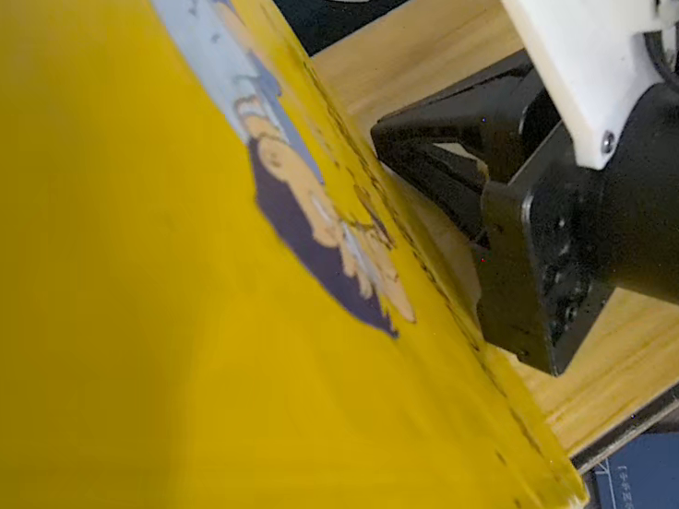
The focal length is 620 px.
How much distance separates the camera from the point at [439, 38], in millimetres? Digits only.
283

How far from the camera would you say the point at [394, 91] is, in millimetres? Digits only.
277

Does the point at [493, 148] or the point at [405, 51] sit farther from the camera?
point at [405, 51]

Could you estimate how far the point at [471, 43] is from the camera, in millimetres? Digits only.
278

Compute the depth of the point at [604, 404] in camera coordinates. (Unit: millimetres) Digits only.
204

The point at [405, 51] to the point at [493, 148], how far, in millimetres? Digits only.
116

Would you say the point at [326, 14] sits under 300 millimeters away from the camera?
Nope

